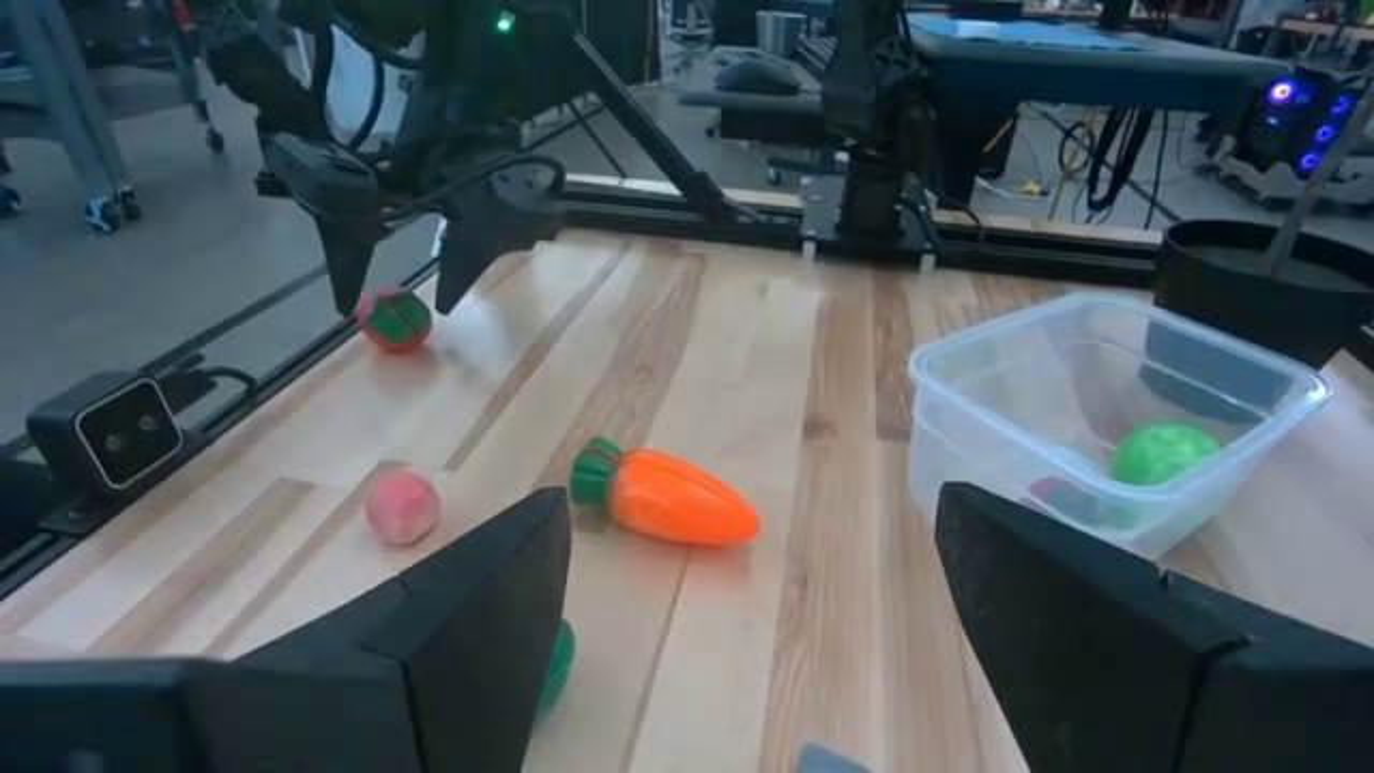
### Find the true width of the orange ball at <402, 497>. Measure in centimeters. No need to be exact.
3

